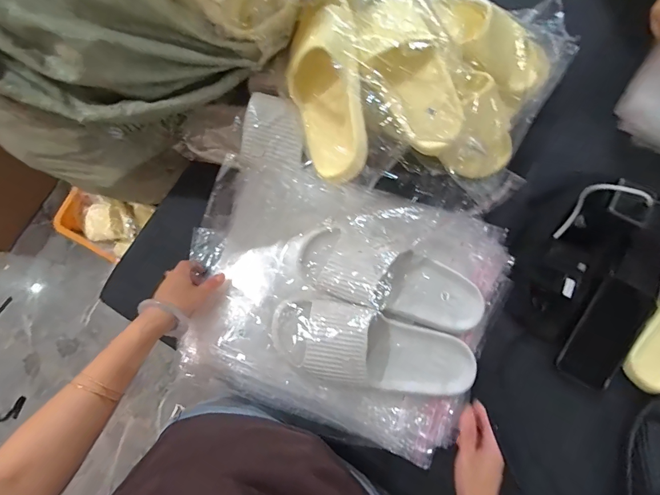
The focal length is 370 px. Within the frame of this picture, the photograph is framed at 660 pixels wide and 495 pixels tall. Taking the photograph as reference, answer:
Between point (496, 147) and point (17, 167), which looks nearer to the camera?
point (496, 147)

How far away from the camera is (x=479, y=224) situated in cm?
56.9

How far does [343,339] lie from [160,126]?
45.1cm

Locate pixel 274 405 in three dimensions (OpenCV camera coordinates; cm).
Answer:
(-8.2, 23.6, 55.5)

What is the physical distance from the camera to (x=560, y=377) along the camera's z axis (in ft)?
1.790

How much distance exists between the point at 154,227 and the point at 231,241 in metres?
0.184

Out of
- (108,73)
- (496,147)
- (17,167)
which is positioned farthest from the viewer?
(17,167)

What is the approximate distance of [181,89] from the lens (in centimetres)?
50.7

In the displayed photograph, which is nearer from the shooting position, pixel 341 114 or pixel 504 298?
pixel 341 114

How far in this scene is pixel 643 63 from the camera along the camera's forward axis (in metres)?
0.635

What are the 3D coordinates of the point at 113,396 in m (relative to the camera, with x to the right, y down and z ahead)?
(-0.239, 0.165, 0.411)

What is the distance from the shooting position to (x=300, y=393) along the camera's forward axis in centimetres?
53.3

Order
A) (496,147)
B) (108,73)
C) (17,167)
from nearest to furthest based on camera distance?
(108,73) → (496,147) → (17,167)

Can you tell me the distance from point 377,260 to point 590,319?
0.332m

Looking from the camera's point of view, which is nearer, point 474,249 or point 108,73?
point 108,73

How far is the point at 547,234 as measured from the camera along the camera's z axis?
1.858ft

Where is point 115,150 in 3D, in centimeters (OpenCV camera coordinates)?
(-38.1, -17.2, 66.0)

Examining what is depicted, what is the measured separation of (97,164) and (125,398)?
38.29 inches

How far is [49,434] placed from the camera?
0.358 m

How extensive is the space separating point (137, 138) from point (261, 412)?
0.490 metres

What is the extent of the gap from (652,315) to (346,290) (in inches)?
17.83

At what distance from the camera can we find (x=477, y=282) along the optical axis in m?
0.565

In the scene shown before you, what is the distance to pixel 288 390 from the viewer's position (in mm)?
536
